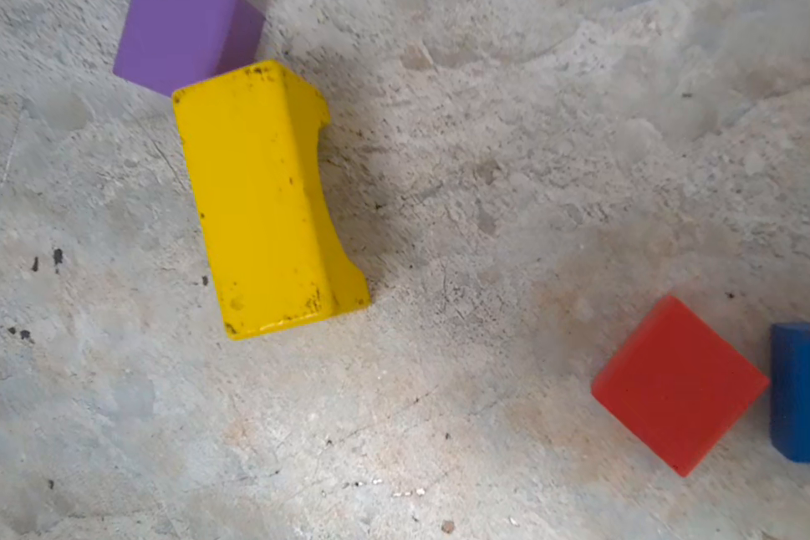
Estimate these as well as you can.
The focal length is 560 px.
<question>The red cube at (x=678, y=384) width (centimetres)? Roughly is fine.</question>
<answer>Roughly 3 centimetres.</answer>
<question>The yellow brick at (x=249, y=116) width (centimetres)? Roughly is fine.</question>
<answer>Roughly 3 centimetres.</answer>
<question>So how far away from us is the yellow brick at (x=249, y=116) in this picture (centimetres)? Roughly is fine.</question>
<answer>Roughly 13 centimetres.</answer>
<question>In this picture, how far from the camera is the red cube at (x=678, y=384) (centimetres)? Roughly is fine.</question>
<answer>Roughly 14 centimetres.</answer>
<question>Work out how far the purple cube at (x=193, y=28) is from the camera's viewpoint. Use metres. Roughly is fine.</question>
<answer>Roughly 0.15 metres.</answer>
